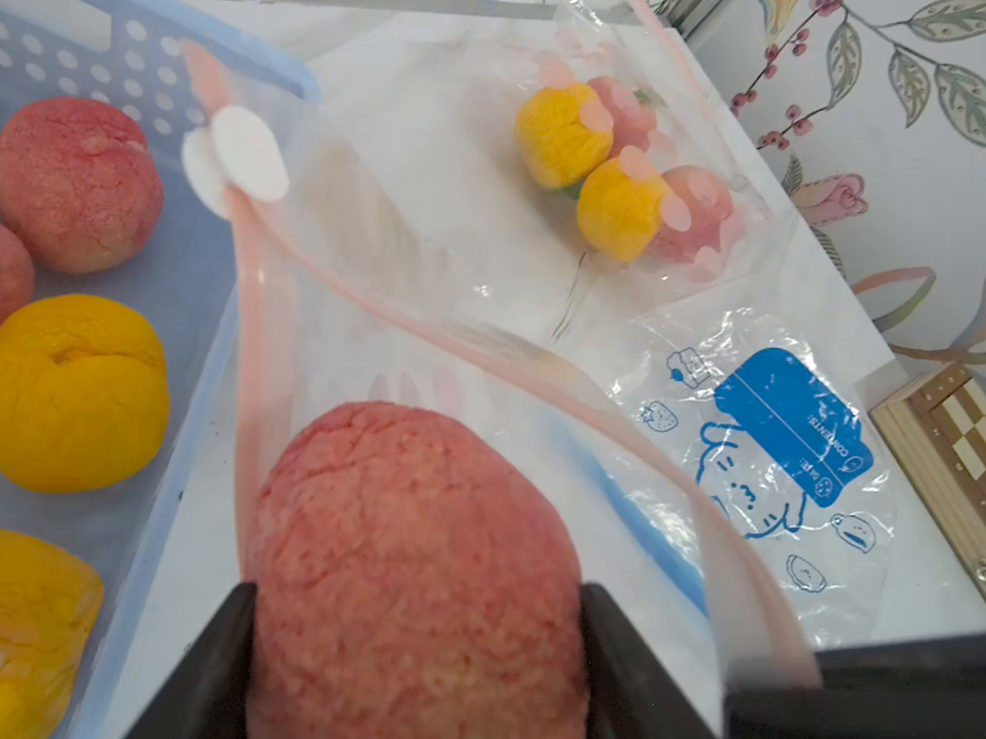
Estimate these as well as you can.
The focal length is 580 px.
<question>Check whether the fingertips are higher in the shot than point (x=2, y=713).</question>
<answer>Yes.</answer>
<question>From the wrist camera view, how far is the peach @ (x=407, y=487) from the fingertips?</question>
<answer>0.029m.</answer>
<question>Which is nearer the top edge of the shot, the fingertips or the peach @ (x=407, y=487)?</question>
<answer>The peach @ (x=407, y=487).</answer>
